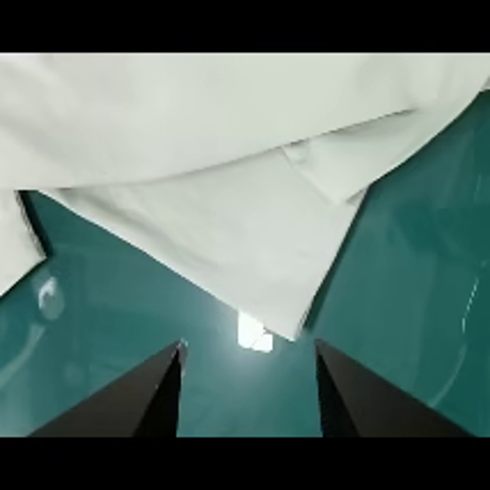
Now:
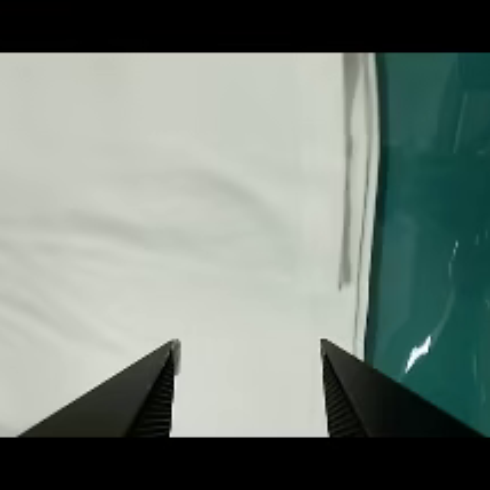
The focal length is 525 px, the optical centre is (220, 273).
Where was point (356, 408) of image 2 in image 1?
on the gripper
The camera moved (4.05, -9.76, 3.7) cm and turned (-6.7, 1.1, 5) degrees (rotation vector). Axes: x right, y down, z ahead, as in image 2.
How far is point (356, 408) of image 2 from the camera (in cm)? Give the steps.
Same point in image 1: it moves with the camera, so can't triangulate
Depth by eye: about 12.8 cm
